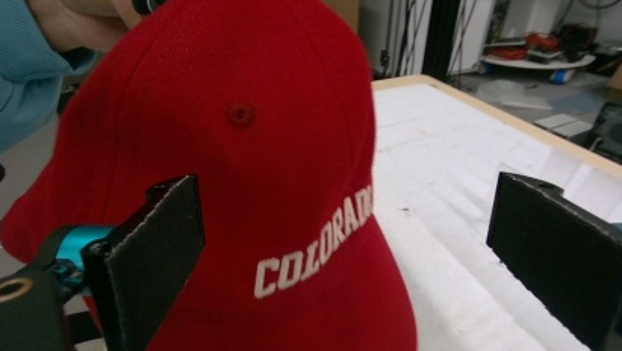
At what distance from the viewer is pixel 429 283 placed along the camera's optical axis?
0.850ft

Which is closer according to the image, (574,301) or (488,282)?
(574,301)

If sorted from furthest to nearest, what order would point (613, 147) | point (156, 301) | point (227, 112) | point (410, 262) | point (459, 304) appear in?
point (613, 147)
point (410, 262)
point (459, 304)
point (227, 112)
point (156, 301)

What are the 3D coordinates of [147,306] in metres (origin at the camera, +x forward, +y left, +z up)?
(0.066, 0.033, -0.026)

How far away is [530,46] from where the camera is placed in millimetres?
2607

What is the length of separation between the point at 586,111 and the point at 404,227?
238.6cm

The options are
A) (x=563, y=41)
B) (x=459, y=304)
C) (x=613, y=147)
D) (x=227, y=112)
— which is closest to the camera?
(x=227, y=112)

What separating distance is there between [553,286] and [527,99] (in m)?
2.602

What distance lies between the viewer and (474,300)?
0.246 metres

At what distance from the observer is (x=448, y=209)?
0.330m

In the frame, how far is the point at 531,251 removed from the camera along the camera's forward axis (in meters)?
0.081

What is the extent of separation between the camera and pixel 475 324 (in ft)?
0.755

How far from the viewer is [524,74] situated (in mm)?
2616

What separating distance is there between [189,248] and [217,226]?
4.5cm

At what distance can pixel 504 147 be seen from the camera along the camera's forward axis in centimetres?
42.5

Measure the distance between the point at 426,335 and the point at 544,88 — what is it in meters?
2.764

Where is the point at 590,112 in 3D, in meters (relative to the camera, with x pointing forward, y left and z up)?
(2.002, -1.712, 0.385)

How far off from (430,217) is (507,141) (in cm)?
20.7

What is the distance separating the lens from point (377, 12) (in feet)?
6.830

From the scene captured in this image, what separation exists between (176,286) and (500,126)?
1.675 ft

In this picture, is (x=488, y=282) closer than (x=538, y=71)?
Yes

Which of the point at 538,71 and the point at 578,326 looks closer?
the point at 578,326

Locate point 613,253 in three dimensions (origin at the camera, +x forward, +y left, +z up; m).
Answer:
(0.061, -0.056, -0.015)
